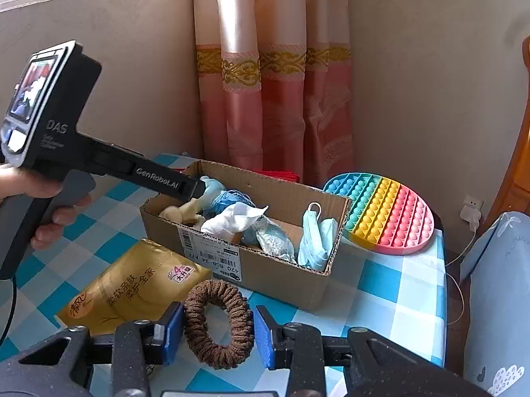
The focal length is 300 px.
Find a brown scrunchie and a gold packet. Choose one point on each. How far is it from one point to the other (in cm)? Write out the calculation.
Brown scrunchie: pixel (219, 293), depth: about 14.4 cm
Gold packet: pixel (150, 277), depth: about 27.8 cm
Gap across the image: about 6.7 cm
Depth gap = 27.8 - 14.4 = 13.4 cm
Straight-line distance = sqrt(gap across the image^2 + depth gap^2) = sqrt(6.7^2 + 13.4^2) = 15.0 cm
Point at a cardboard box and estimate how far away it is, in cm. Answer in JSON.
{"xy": [292, 284], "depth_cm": 29.0}
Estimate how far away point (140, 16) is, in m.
0.41
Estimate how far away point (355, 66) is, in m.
0.81
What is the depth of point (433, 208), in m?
0.96
